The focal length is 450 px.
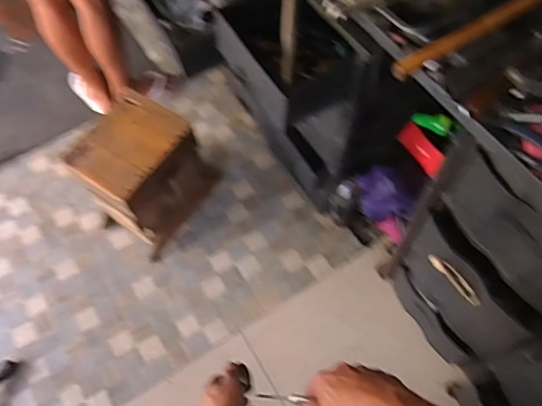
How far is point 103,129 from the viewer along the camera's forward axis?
1.293 m

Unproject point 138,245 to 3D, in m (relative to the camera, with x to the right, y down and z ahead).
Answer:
(-0.458, 0.146, 1.569)

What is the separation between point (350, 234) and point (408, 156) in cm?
33.5

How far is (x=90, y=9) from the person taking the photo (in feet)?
4.677

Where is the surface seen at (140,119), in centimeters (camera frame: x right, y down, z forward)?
(-37.5, -23.9, 130.1)

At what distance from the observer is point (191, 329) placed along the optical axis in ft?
4.678

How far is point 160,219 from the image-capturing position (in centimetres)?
146.7

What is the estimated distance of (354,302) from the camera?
143.7 cm

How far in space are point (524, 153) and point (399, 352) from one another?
842 mm

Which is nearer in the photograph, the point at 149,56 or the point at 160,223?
the point at 160,223

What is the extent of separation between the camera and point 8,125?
1.801m

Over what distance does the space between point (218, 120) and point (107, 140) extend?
0.616 metres

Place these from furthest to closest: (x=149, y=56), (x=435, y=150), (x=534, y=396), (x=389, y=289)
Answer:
(x=149, y=56)
(x=389, y=289)
(x=435, y=150)
(x=534, y=396)

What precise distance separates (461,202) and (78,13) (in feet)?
4.296

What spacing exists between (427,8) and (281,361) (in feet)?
3.445

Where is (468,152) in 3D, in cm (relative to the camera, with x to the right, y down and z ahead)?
(34.8, -8.8, 79.9)

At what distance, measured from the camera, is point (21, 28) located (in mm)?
2022

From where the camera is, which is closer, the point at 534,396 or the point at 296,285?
the point at 534,396

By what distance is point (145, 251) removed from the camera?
155.5 cm

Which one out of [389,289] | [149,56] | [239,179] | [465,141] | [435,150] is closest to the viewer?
[465,141]

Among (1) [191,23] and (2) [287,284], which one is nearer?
(1) [191,23]

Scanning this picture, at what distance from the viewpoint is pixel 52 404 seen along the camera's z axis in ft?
4.402

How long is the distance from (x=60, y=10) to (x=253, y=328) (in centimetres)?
118.4
